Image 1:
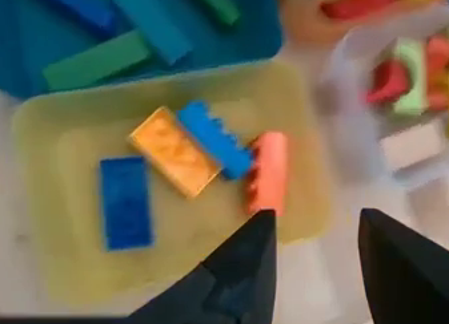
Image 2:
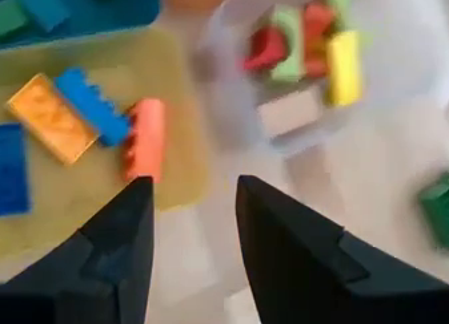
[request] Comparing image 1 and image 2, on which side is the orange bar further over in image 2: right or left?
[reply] Left
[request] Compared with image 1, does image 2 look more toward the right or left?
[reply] Right
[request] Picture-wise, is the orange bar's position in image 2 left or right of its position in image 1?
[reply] Left
